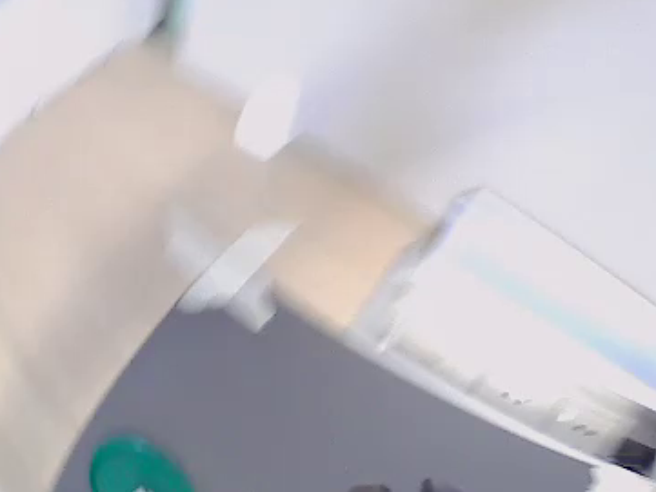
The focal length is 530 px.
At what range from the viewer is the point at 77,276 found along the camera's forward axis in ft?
1.187

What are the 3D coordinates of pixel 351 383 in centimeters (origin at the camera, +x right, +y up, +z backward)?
(1.4, -10.0, -36.2)

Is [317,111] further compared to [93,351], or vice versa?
[317,111]

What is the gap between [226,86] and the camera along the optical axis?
0.466 metres

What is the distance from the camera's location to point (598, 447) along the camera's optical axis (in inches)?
15.62

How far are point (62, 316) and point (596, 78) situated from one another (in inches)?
17.00

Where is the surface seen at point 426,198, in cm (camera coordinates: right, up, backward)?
(8.0, 3.9, -41.8)

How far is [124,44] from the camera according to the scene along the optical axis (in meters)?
0.573

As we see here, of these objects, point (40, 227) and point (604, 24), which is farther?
point (40, 227)

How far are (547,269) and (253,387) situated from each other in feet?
0.785

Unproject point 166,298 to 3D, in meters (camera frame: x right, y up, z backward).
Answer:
(-0.129, -0.042, -0.373)

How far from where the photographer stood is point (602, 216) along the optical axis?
33.7 centimetres

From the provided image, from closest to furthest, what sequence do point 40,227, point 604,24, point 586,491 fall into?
point 604,24, point 586,491, point 40,227

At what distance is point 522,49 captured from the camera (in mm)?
297

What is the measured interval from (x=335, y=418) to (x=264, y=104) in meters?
0.274

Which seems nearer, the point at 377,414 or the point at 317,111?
the point at 377,414

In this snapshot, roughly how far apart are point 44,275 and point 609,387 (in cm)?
52.8

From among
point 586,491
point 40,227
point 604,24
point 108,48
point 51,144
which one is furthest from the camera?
point 108,48

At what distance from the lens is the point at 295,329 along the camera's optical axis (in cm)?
38.1

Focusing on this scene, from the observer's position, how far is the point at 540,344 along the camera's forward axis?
41.8 centimetres

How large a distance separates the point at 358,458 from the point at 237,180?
26.6 centimetres

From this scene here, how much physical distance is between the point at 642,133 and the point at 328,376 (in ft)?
0.912

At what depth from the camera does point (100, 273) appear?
0.371 meters
